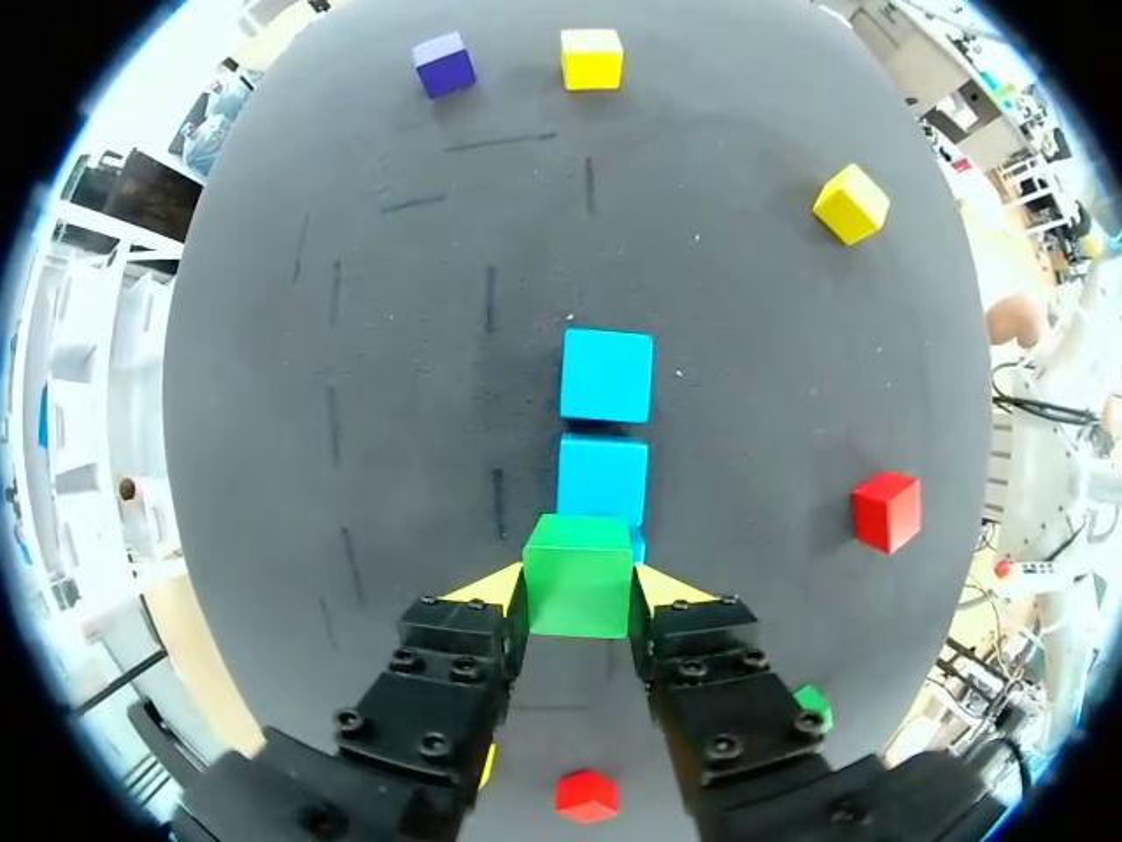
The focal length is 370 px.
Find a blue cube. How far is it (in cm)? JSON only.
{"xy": [605, 363], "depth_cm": 12.3}
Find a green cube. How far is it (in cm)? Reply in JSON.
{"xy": [574, 556], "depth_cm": 9.8}
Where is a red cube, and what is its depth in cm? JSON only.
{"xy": [886, 500], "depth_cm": 12.8}
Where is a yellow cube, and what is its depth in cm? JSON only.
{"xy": [851, 202], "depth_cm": 12.0}
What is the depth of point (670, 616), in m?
0.072
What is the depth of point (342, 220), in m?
0.146
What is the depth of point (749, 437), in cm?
15.3
